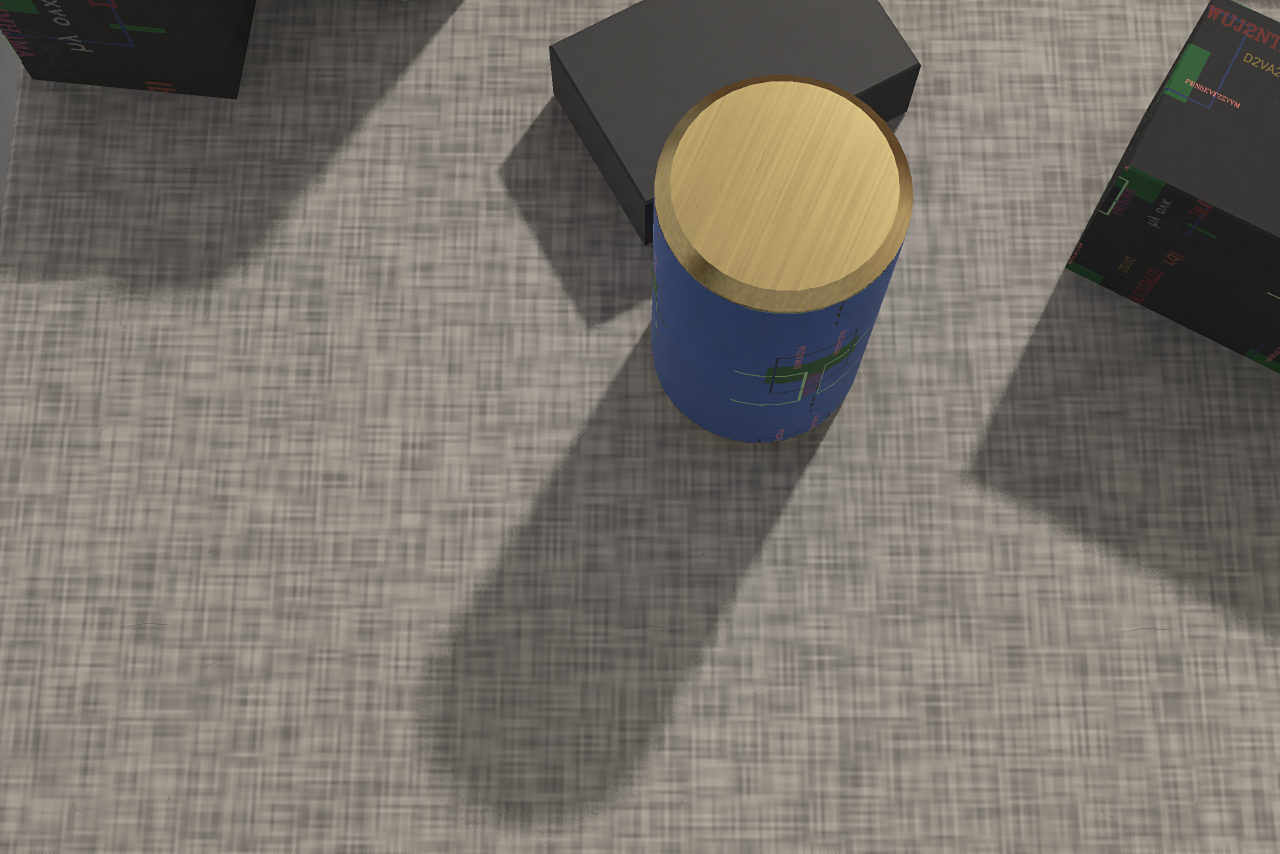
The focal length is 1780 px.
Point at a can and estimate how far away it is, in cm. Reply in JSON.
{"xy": [772, 253], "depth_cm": 44.3}
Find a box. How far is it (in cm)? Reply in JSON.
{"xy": [702, 53], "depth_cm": 56.0}
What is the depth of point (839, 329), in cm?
46.6
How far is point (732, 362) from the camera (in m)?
0.49
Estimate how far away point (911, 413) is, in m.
0.56
